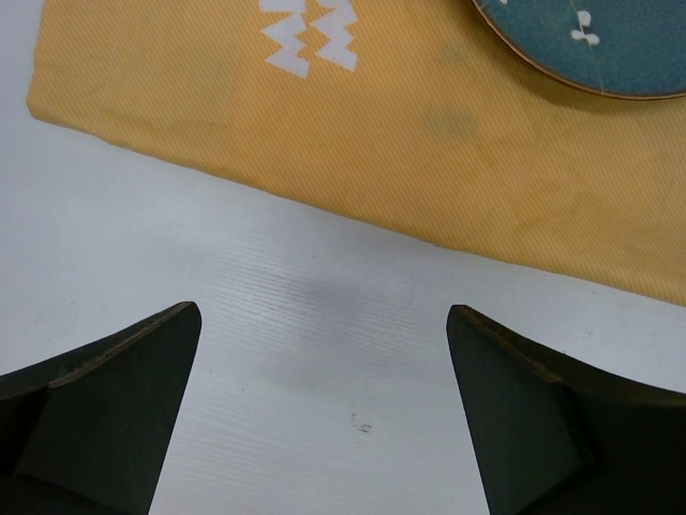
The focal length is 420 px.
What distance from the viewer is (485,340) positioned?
0.112 metres

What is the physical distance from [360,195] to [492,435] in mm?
162

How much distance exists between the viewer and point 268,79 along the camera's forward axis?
236mm

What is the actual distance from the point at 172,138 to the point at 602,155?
0.812 ft

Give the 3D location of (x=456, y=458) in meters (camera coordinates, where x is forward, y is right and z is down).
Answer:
(0.278, 0.078, 0.129)

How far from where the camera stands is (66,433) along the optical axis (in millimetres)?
77

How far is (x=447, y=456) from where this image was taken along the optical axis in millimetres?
278

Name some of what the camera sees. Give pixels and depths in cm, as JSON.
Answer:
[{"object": "bench", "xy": [161, 247], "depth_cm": 25.8}, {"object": "mat", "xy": [322, 140], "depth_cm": 24.0}, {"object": "plate", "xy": [600, 43], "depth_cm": 21.5}]

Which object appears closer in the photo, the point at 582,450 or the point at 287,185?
the point at 582,450

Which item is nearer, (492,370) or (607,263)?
(492,370)

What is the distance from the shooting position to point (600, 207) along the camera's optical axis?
240 mm

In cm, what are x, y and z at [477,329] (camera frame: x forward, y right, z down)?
(11.8, 3.9, 1.8)

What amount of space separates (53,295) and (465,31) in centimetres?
29.5

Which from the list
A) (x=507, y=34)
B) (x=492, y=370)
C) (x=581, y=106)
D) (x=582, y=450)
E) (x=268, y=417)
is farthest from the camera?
(x=268, y=417)

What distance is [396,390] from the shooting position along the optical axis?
0.887ft

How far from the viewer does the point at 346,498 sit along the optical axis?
0.934 ft

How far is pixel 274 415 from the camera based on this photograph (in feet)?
0.903
